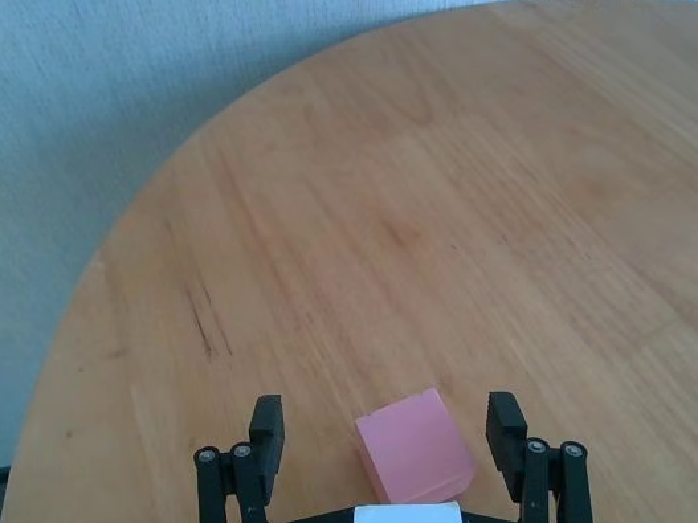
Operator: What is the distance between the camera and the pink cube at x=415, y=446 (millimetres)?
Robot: 166 mm
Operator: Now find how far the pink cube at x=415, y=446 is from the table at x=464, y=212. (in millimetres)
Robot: 138 mm
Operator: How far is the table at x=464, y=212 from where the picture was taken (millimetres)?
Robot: 268 mm
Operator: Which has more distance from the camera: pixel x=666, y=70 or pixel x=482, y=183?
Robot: pixel x=666, y=70
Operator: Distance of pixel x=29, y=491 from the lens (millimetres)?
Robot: 191 mm
